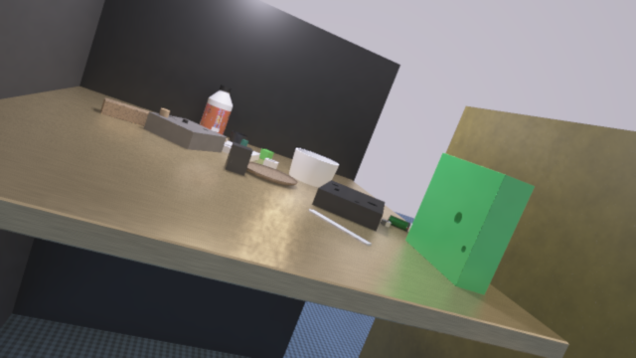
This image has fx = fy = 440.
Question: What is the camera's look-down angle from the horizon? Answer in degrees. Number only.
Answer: 8

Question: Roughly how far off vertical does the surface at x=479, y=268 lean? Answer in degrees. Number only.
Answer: 0

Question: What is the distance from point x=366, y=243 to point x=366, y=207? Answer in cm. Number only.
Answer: 14.1

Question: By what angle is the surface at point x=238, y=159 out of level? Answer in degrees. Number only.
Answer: 90

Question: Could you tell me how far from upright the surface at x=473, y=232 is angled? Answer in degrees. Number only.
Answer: 1

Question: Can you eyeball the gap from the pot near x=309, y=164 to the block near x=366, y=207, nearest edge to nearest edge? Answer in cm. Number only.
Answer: 4.9

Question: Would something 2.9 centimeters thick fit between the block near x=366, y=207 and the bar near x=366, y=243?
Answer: yes

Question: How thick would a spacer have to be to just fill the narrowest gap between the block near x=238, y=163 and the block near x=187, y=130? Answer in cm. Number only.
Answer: 9.1

